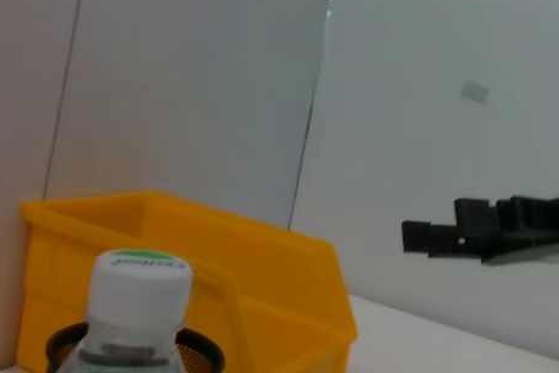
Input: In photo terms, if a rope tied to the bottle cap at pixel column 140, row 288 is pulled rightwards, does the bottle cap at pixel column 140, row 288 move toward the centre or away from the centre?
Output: toward the centre
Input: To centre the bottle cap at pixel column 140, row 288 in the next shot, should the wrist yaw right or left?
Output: left
